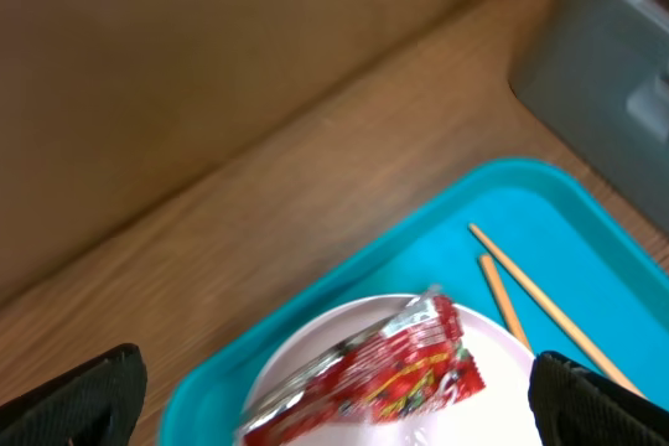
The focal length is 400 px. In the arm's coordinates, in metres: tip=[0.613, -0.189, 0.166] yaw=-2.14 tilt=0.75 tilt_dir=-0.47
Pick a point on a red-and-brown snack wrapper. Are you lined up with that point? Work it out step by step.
Red-and-brown snack wrapper: pixel (397, 372)
Where the gripper would land if lowered vertically: (357, 353)
Offset right in the image ≈ 0.020 m
Offset up in the image ≈ -0.010 m
Image right, in the arm's axes = (cos(yaw), sin(yaw)) = (cos(-2.14), sin(-2.14)) = (-0.539, -0.842)
Image up, in the arm's axes = (-sin(yaw), cos(yaw)) = (0.842, -0.539)
Move = offset right × image right + offset up × image up = 0.020 × (-0.539, -0.842) + (-0.010) × (0.842, -0.539) = (-0.019, -0.011) m
Target = tip + move = (0.613, -0.189) + (-0.019, -0.011) = (0.594, -0.200) m
Length of the move = √((-0.019)² + (-0.011)²) = 0.022 m
Lined up (within 0.02 m)? 0.022 ≥ 0.02, so no
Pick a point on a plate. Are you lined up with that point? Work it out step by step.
Plate: pixel (491, 419)
Where the gripper would land if lowered vertically: (357, 353)
Offset right in the image ≈ 0.075 m
Offset up in the image ≈ -0.037 m
Image right, in the arm's axes = (cos(yaw), sin(yaw)) = (cos(-2.14), sin(-2.14)) = (-0.539, -0.842)
Image up, in the arm's axes = (-sin(yaw), cos(yaw)) = (0.842, -0.539)
Move = offset right × image right + offset up × image up = 0.075 × (-0.539, -0.842) + (-0.037) × (0.842, -0.539) = (-0.072, -0.043) m
Target = tip + move = (0.613, -0.189) + (-0.072, -0.043) = (0.541, -0.232) m
Length of the move = √((-0.072)² + (-0.043)²) = 0.084 m
Lined up (within 0.02 m)? 0.084 ≥ 0.02, so no
